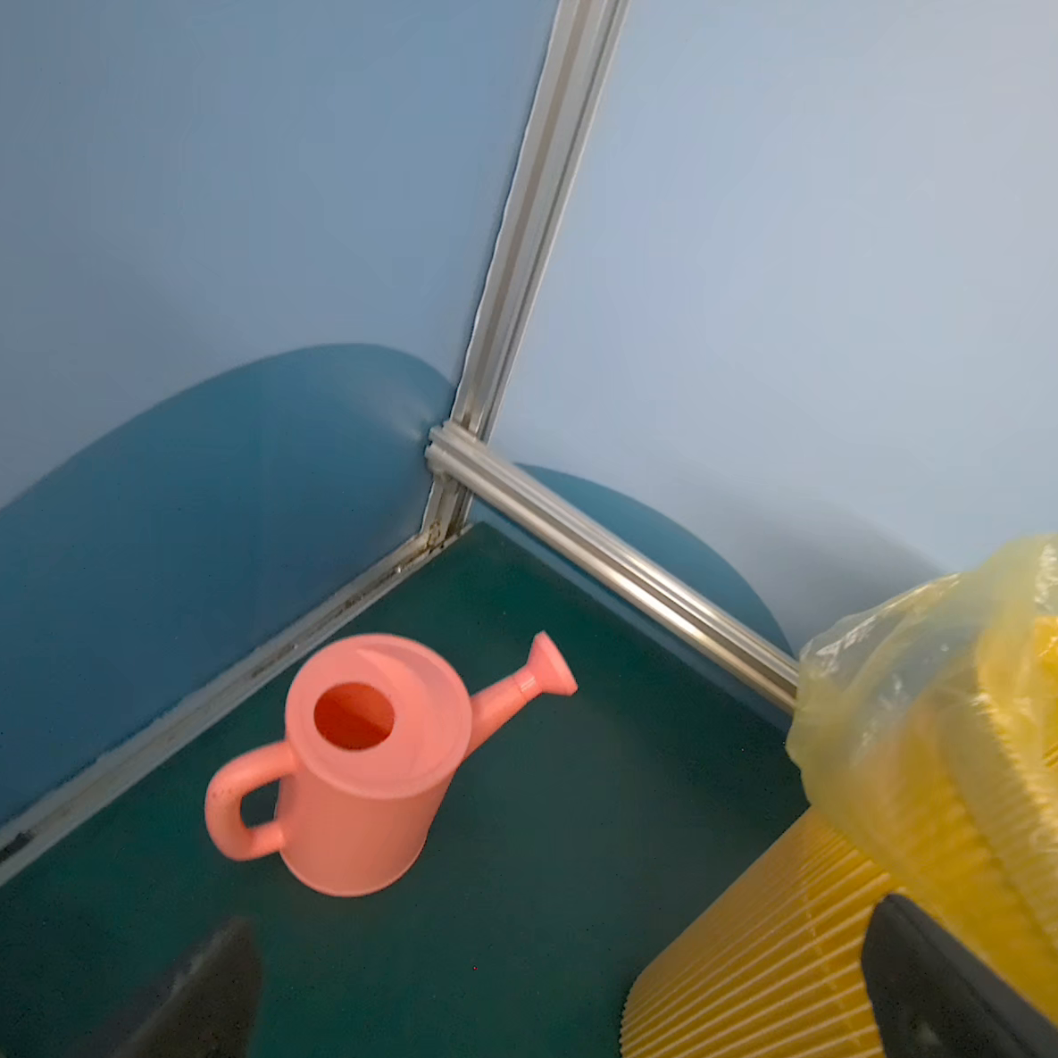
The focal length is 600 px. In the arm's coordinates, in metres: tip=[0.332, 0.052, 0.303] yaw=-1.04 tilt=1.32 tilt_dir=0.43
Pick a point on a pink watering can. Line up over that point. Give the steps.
Pink watering can: pixel (387, 723)
Spot straight below the gripper: below the image
Gap right in the image ≈ -0.014 m
Gap up in the image ≈ 0.162 m
Image right, in the arm's axes = (cos(yaw), sin(yaw)) = (cos(-1.04), sin(-1.04)) = (0.506, -0.862)
Image up, in the arm's axes = (-sin(yaw), cos(yaw)) = (0.862, 0.506)
Move = gap right · image right + gap up · image up = -0.014 · (0.506, -0.862) + 0.162 · (0.862, 0.506) = (0.133, 0.094) m
New position = tip + move = (0.332, 0.052) + (0.133, 0.094) = (0.465, 0.146) m
Distance to move = √(0.133² + 0.094²) = 0.163 m
Lined up already (within 0.02 m)? 0.163 ≥ 0.02, so no
